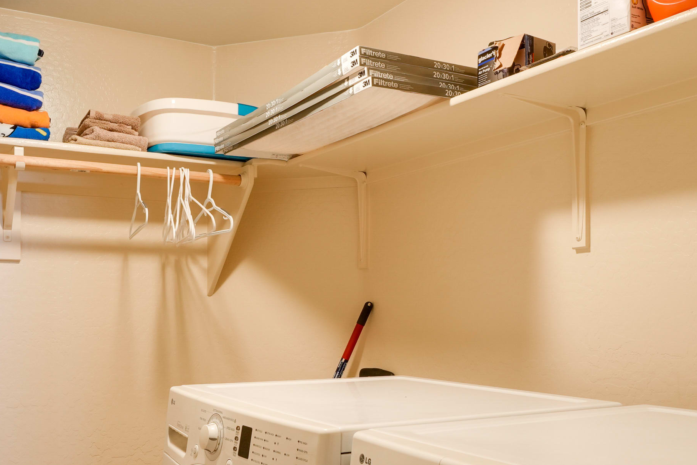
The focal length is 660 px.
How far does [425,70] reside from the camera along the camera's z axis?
1.63 m

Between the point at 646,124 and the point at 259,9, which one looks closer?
the point at 646,124

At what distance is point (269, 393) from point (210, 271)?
3.45ft

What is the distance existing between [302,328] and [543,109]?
1.19 meters

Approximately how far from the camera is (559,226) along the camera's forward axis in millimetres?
1783

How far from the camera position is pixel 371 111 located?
175 centimetres

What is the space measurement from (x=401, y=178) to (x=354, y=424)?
138 centimetres

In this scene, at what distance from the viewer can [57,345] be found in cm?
210

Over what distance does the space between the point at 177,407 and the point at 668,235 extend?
3.73ft

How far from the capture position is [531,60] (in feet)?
5.15

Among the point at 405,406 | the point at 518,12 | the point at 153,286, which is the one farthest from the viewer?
the point at 153,286

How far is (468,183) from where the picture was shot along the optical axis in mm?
2063

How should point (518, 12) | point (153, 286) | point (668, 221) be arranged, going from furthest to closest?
1. point (153, 286)
2. point (518, 12)
3. point (668, 221)

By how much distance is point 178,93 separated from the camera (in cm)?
257

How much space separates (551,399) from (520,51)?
0.76 meters

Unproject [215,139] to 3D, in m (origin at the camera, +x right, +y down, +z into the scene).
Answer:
(-0.44, -0.30, 2.16)

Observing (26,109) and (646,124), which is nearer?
(646,124)

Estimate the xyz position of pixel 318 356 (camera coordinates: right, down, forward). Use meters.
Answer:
(-0.12, 0.48, 2.48)

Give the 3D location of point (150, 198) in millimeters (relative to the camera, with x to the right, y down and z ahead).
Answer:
(-724, -119, 2332)

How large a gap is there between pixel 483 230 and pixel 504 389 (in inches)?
19.8

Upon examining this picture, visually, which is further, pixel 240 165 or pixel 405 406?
pixel 240 165

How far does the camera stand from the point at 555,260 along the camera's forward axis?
1.78 meters

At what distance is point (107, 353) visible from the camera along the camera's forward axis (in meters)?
2.19
